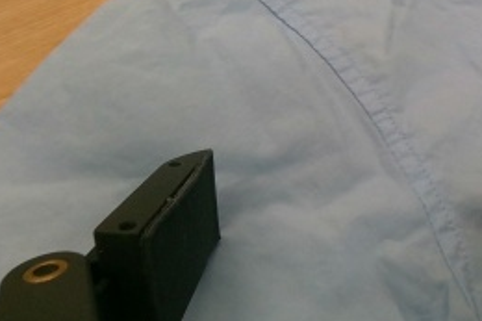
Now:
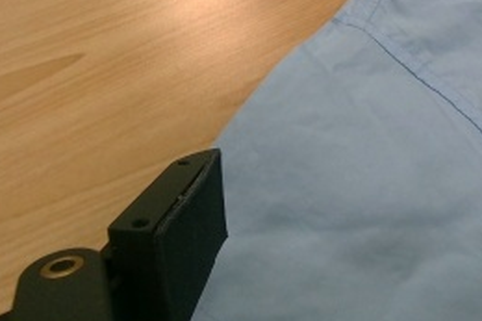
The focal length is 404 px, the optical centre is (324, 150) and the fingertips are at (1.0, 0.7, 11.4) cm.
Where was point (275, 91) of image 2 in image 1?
[99, 28]
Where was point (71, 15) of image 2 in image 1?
out of view
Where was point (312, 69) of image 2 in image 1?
[149, 6]
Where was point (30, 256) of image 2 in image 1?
out of view
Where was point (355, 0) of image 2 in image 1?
out of view
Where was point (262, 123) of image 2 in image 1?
[78, 61]
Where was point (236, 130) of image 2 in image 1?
[48, 69]
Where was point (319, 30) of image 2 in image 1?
out of view
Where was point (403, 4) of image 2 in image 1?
out of view
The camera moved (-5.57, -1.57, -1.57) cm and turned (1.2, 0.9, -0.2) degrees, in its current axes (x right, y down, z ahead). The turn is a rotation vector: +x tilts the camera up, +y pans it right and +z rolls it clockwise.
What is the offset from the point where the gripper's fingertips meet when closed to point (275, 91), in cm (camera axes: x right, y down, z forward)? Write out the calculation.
Match in image 1: (99, 28)
Lens distortion: small
Corrected for the turn = (99, 28) rotated by (-1.2, -0.9, 0.2) degrees = (92, 35)
Parallax in x = 92 - 275 = -183 px
Pixels from centre = 92 - 324 = -232 px
Depth = (focal length × move right - pixels from centre × move ahead) / parallax = (404 × (-5.57) - (-232) × (-1.57)) / (-183) = (-2250.28 - 364.24) / (-183) = -2614.52 / (-183) = 14.3 cm
Right of the camera = (x - centre x) × depth / focal length = (275 - 324) × 14.3 / 404 = -1.7 cm
Down from the camera = (y - centre y) × depth / focal length = (91 - 150) × 14.3 / 404 = -2.1 cm
Offset = (right, down, depth) - fingertips = (-1.7, -2.1, 14.3) - (1.0, 0.7, 11.4) = (-2.7, -2.8, 2.9) cm
If I closed now, would that point be between the fingertips? no
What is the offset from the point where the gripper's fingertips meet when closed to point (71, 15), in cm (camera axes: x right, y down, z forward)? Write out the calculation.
Match in image 1: out of view, so can't triangulate
Depth ≈ 17.5 cm
Right of the camera ≈ -11.1 cm
Down from the camera ≈ -5.9 cm
Offset = (right, down, depth) - fingertips = (-11.1, -5.9, 17.5) - (1.0, 0.7, 11.4) = (-12.1, -6.6, 6.1) cm
If I closed now, would that point be between the fingertips? no
